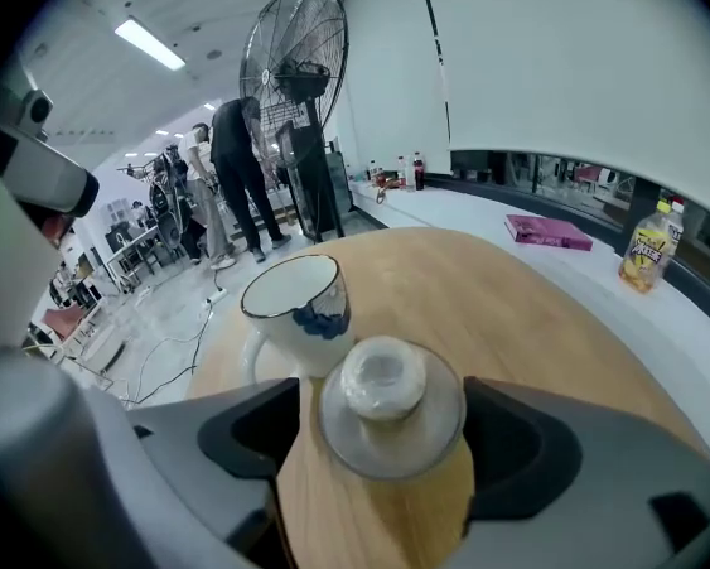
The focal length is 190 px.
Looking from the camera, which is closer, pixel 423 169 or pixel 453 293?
pixel 453 293

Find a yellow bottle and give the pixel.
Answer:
[646, 251]

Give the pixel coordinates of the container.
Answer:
(390,401)

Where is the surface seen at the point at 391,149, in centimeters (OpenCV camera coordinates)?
(27.0, -107.1, 131.9)

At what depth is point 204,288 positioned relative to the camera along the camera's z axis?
1545mm

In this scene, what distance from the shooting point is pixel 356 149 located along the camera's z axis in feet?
6.73

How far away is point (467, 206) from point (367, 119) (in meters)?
1.47

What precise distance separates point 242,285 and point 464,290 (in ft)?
5.11

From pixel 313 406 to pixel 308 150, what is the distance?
33.04 inches

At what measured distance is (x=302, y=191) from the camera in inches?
63.72

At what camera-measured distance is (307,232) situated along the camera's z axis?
74.88 inches

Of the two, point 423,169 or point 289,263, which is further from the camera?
point 423,169

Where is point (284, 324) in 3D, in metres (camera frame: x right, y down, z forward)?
(-0.042, 0.024, 0.109)

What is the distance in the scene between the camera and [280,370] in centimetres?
18.5

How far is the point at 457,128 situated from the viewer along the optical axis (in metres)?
0.67

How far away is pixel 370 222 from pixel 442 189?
3.234ft

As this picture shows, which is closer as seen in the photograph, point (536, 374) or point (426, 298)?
point (536, 374)

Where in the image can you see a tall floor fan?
(299, 57)

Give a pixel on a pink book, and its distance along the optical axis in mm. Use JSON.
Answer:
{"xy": [546, 232], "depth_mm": 368}

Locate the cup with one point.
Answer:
[296,302]

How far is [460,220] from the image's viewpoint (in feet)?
2.16

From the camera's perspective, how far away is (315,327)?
0.12 m
